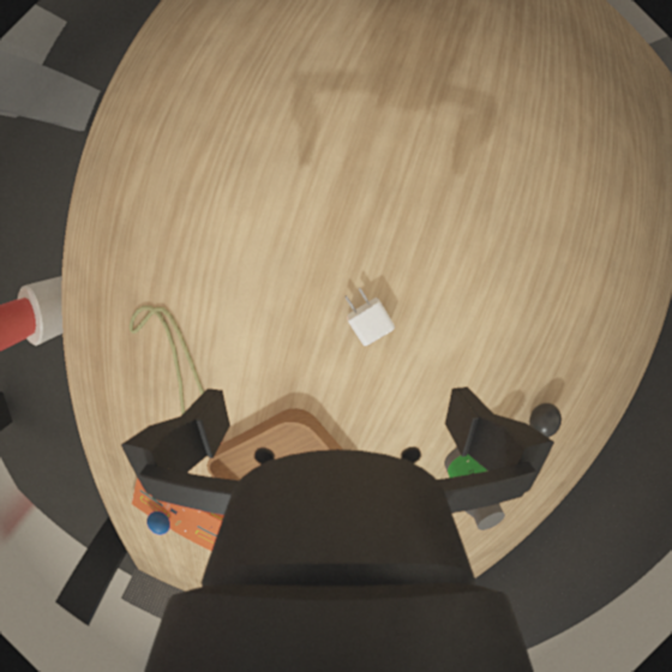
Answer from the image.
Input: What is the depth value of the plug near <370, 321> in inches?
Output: 8.6 inches.
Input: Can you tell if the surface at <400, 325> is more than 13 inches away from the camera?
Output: No.
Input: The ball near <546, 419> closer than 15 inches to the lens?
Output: Yes.
